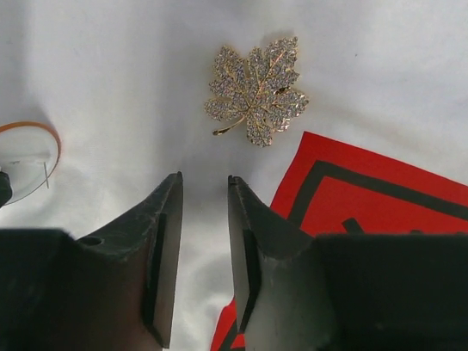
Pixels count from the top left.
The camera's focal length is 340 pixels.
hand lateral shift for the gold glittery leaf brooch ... 1.9 centimetres to the right
